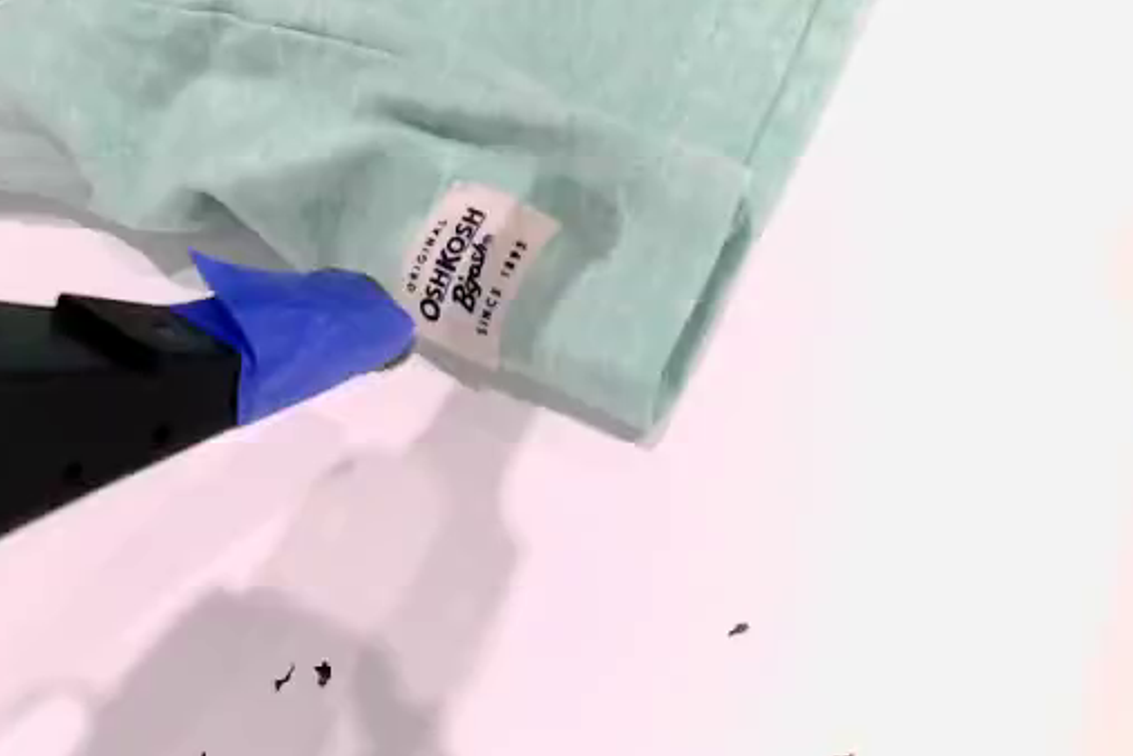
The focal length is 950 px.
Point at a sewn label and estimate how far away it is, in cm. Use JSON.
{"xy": [468, 269], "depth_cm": 14.0}
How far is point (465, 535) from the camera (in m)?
0.140
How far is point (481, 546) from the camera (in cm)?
13.8
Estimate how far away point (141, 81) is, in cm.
16.9
